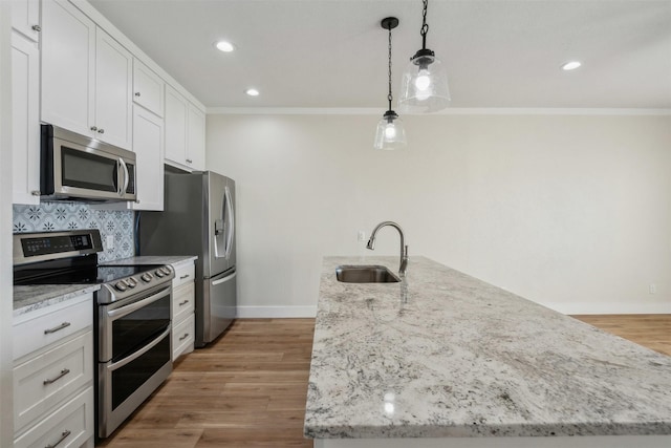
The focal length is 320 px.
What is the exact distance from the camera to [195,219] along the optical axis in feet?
9.69

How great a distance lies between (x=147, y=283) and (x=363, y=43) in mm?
2280

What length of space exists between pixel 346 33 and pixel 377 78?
801 mm

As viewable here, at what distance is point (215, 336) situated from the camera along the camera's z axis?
313cm

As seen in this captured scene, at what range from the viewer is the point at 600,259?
3.95m

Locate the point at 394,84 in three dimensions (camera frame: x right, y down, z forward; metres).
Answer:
(0.58, -1.38, 3.12)

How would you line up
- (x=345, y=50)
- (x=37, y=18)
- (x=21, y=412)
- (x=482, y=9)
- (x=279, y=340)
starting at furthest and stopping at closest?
(x=279, y=340), (x=345, y=50), (x=482, y=9), (x=37, y=18), (x=21, y=412)

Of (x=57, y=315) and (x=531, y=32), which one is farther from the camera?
(x=531, y=32)

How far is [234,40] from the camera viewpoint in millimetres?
2367

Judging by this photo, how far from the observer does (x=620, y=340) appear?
0.91m

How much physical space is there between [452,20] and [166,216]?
2.83m

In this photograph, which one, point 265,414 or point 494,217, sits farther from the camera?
point 494,217

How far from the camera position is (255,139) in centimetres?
388

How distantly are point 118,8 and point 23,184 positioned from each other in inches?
50.1

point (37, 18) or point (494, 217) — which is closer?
point (37, 18)

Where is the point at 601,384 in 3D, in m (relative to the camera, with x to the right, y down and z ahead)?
(0.55, 0.33, 0.65)

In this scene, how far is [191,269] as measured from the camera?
287cm

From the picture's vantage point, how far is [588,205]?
395 cm

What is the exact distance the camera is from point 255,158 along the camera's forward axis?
388 centimetres

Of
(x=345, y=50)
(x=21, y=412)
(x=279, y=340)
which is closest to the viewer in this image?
(x=21, y=412)

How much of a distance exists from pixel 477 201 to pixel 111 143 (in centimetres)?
376

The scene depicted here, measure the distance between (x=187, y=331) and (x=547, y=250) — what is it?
4182 millimetres

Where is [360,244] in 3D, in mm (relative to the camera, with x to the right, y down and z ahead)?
(304, 259, 3898)
